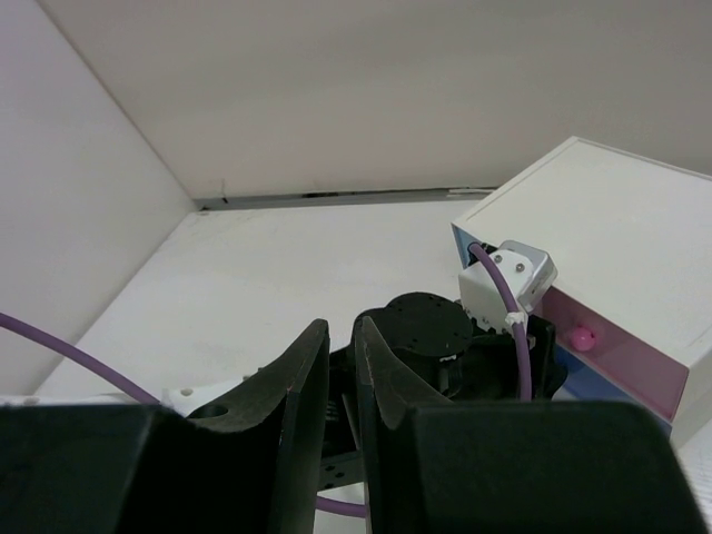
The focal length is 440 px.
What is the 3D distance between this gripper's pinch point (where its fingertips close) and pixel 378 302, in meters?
0.465

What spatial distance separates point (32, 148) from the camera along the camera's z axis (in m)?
0.733

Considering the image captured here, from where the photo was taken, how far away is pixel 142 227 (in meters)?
0.917

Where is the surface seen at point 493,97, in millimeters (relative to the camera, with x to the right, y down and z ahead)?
(188, -240, 607)

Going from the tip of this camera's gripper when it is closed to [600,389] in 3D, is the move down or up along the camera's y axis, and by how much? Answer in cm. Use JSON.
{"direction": "down", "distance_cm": 8.4}

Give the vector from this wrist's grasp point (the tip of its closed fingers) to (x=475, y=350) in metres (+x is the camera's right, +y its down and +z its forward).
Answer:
(0.090, 0.039, 0.170)

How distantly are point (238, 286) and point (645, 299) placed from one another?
1.961 feet

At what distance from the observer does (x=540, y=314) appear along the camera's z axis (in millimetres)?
375

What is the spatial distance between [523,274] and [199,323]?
21.96 inches

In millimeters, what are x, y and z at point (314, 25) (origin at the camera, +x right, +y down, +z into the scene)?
(-62, -346, 615)

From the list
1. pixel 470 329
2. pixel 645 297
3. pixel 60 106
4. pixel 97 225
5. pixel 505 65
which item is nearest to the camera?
pixel 470 329

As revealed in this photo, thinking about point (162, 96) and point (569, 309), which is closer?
point (569, 309)

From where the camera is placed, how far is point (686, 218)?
0.342 meters

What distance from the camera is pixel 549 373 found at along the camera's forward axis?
1.226 feet

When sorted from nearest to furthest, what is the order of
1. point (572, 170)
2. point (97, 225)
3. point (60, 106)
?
point (572, 170) < point (60, 106) < point (97, 225)

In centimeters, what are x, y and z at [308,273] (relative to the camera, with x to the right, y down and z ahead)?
(-7.9, 0.4, 70.7)

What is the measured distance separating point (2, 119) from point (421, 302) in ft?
2.563

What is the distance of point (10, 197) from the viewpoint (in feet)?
2.322

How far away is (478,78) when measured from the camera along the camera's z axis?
0.594 metres

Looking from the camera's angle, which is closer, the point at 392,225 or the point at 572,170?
the point at 572,170

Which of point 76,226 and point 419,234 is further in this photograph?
point 76,226

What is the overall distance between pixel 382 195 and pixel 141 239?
1.688ft

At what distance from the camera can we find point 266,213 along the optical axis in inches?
34.89

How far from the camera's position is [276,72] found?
69.5cm

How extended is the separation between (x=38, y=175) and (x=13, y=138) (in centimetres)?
6.4

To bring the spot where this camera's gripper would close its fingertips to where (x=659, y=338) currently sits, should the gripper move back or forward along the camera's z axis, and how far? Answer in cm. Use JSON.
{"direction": "forward", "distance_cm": 13.4}

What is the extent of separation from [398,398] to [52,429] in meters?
0.057
